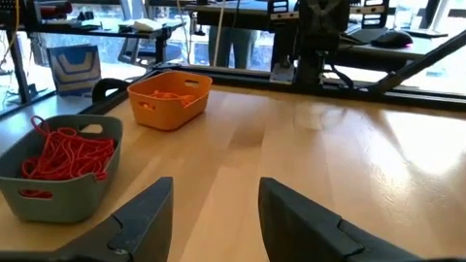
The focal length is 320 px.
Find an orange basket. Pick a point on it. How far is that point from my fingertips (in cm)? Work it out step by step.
Where the fingertips would meet: at (216, 192), depth ~ 11.0 cm
Orange basket: at (161, 114), depth ~ 50.3 cm
Forward = object depth - fingertip depth = 50.3 - 11.0 = 39.3 cm
Right of the fingertips ~ -5.1 cm
Down from the fingertips ~ -5.6 cm
Total distance = sqrt(forward**2 + right**2 + down**2) = sqrt(39.3**2 + (-5.1)**2 + (-5.6)**2) = 40.0 cm
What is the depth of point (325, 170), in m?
0.421
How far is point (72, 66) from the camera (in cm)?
300.8
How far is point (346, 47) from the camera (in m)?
0.862
